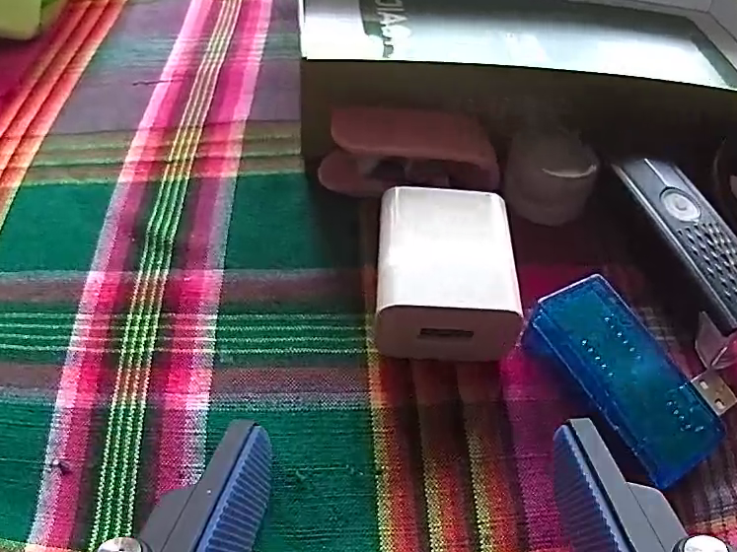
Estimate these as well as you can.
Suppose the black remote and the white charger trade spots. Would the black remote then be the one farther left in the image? yes
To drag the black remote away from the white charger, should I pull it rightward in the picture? yes
